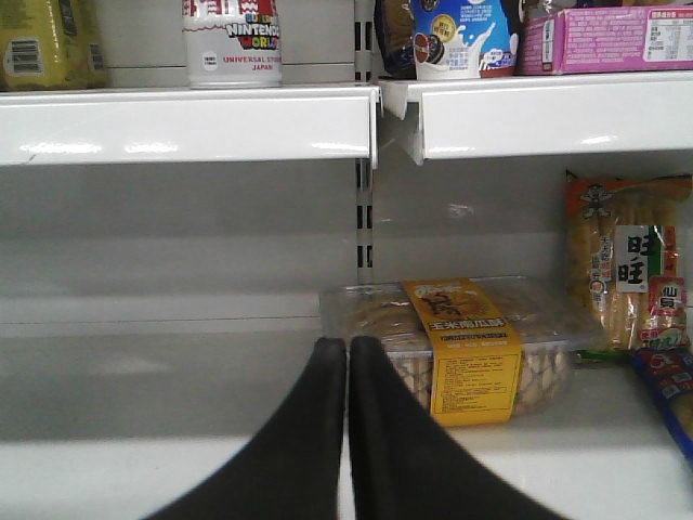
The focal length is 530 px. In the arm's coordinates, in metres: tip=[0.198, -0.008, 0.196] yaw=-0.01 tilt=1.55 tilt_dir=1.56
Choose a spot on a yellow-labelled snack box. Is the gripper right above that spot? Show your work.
Yellow-labelled snack box: pixel (552, 327)
Going straight down, the gripper lands: below the image
Gap right in the image ≈ 0.176 m
Gap up in the image ≈ 0.299 m
Image right, in the arm's axes = (cos(yaw), sin(yaw)) = (cos(-0.01), sin(-0.01)) = (1.000, -0.010)
Image up, in the arm's axes = (-sin(yaw), cos(yaw)) = (0.010, 1.000)
Move = gap right × image right + gap up × image up = 0.176 × (1.000, -0.010) + 0.299 × (0.010, 1.000) = (0.179, 0.297) m
Goal = tip + move = (0.198, -0.008) + (0.179, 0.297) = (0.377, 0.289) m
Length of the move = √(0.179² + 0.297²) = 0.347 m
Lined up (within 0.02 m)? 0.347 ≥ 0.02, so no
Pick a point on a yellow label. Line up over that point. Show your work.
Yellow label: pixel (478, 347)
Going straight down, the gripper lands: below the image
Gap right in the image ≈ 0.103 m
Gap up in the image ≈ 0.265 m
Image right, in the arm's axes = (cos(yaw), sin(yaw)) = (cos(-0.01), sin(-0.01)) = (1.000, -0.010)
Image up, in the arm's axes = (-sin(yaw), cos(yaw)) = (0.010, 1.000)
Move = gap right × image right + gap up × image up = 0.103 × (1.000, -0.010) + 0.265 × (0.010, 1.000) = (0.106, 0.264) m
Goal = tip + move = (0.198, -0.008) + (0.106, 0.264) = (0.304, 0.256) m
Length of the move = √(0.106² + 0.264²) = 0.284 m
Lined up before the move (within 0.02 m)? 0.284 ≥ 0.02, so no
